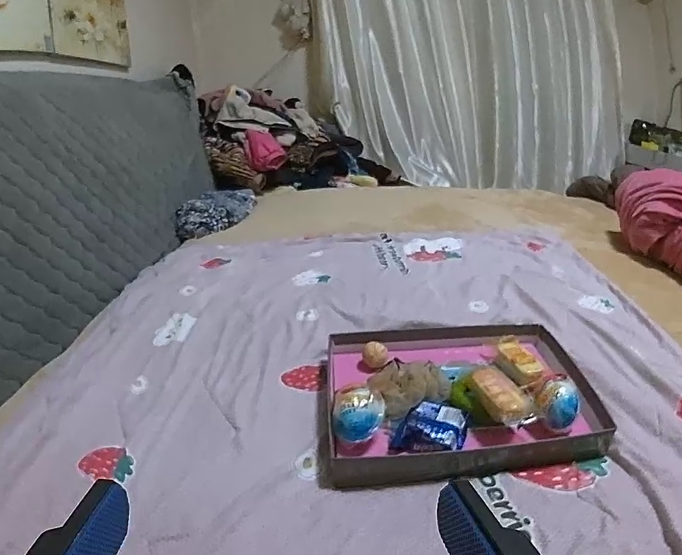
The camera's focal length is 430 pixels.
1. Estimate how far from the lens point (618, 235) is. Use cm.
112.3 cm
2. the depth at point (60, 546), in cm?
6.3 cm
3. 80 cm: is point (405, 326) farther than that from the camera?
no
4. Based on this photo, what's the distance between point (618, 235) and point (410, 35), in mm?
1906 mm
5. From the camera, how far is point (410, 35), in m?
2.405 m
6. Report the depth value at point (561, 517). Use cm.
30.6 cm
